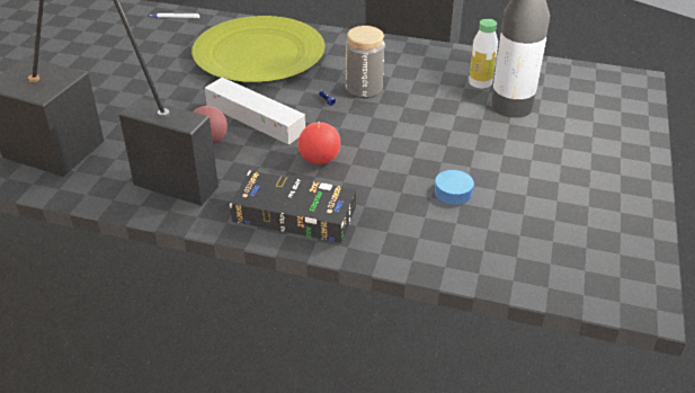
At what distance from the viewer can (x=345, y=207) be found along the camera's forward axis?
1.139 m

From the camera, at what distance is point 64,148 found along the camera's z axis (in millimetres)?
1230

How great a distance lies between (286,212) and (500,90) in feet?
1.566

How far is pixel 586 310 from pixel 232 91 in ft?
2.315

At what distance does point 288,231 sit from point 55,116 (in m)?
0.406

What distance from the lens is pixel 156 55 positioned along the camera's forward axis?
1.545 m

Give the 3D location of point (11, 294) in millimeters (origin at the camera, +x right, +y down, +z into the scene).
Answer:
(-1007, 293, 2326)

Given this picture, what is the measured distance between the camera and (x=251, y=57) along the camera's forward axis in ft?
5.027

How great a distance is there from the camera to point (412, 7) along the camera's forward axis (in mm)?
2616

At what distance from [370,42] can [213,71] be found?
0.319 metres

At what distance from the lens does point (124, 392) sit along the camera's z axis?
206.6 centimetres

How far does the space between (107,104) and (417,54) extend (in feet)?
2.000

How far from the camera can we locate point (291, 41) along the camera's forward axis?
5.200 ft

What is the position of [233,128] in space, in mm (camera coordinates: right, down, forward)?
(-200, -119, 1354)

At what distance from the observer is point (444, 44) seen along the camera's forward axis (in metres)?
1.586

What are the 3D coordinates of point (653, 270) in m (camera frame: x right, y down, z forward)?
(0.431, 0.104, 1.098)

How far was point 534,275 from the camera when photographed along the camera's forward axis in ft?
3.575

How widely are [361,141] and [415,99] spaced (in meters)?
0.166
